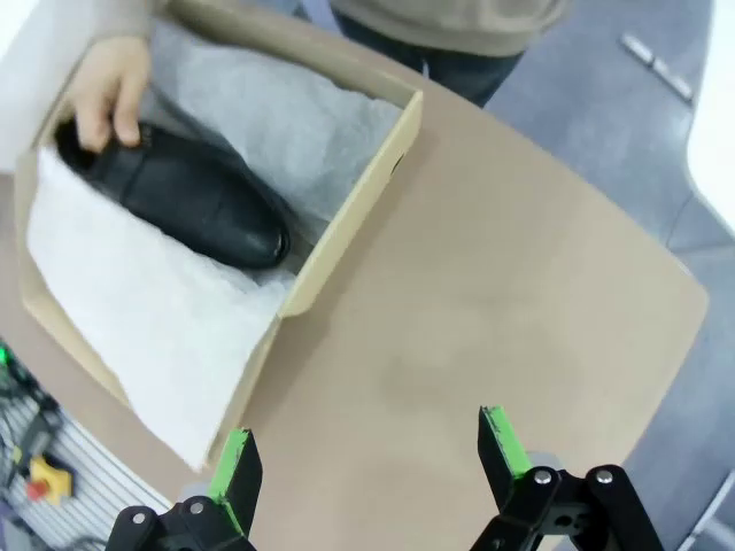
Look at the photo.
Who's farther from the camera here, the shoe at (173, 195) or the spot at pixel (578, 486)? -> The shoe at (173, 195).
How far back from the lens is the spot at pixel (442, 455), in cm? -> 40.8 cm.
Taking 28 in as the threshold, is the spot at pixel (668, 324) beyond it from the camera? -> No.
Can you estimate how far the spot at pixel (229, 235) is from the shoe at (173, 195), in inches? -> 2.3 in.
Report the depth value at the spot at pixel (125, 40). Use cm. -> 27.7 cm.
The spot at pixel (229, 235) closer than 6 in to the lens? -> No.
